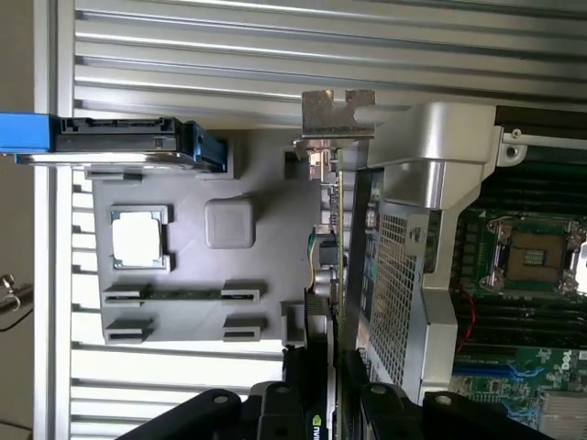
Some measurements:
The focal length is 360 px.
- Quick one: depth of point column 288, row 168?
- approx. 33.0 cm
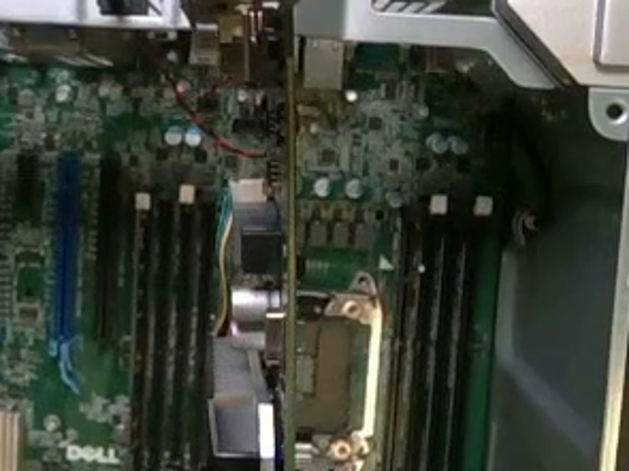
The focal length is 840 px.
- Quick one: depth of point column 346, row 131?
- approx. 40.2 cm
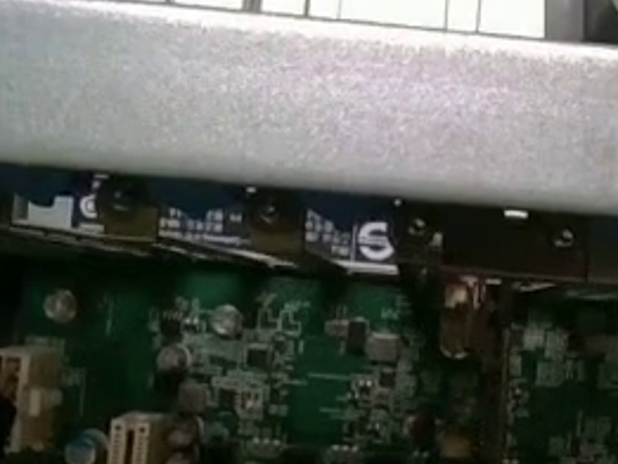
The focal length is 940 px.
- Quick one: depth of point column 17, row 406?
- approx. 21.9 cm
